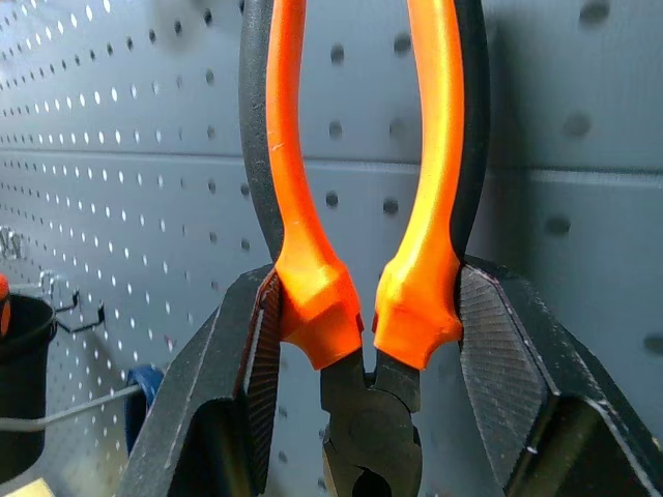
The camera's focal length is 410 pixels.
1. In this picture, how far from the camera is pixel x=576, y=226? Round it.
11 cm
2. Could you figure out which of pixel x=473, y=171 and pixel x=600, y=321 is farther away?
pixel x=600, y=321
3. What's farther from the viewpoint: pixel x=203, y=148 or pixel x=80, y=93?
pixel x=80, y=93
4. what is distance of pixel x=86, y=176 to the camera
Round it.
30 cm
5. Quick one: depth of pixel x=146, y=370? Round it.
28 cm
